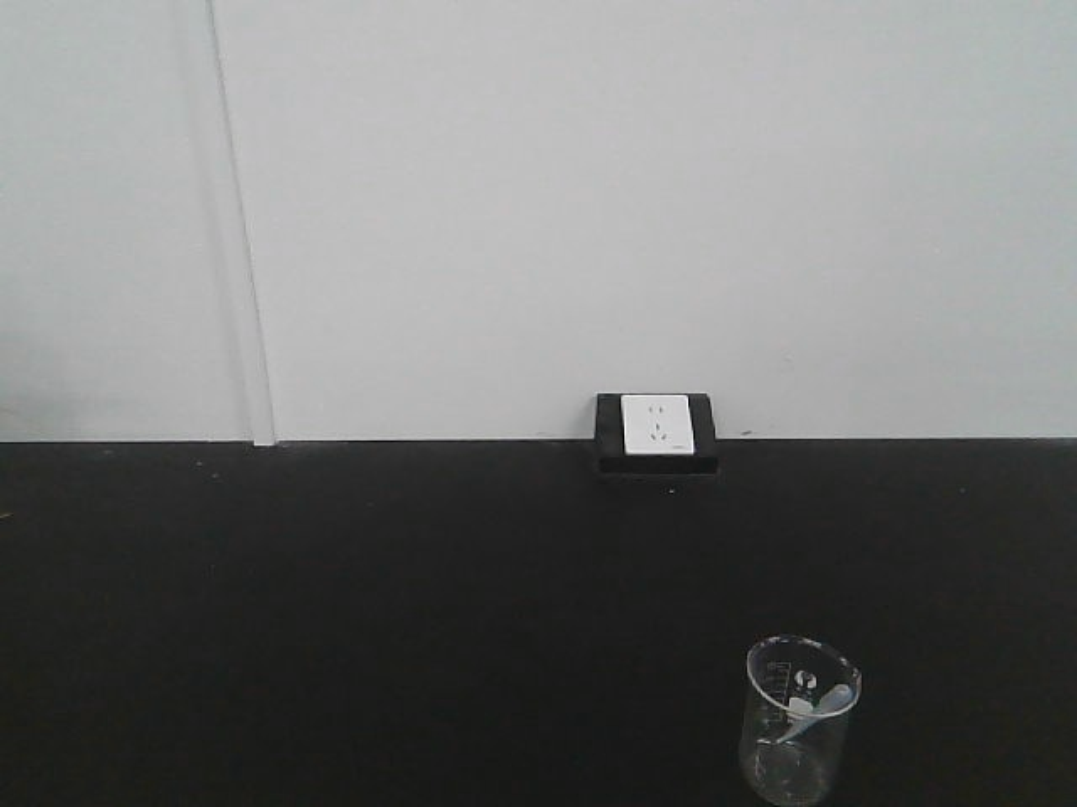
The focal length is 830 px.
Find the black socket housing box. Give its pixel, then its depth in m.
(635, 432), 1.028 m
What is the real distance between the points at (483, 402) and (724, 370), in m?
0.31
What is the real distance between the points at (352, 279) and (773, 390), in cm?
55.2
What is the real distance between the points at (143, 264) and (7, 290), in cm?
16.8
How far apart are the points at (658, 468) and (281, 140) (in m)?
0.59
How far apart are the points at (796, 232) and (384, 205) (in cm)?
49.3
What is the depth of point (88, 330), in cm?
103.6
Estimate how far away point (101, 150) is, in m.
0.94
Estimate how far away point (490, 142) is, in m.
0.94
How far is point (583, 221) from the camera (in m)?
0.99
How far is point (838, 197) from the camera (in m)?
0.98
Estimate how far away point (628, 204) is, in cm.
97.5
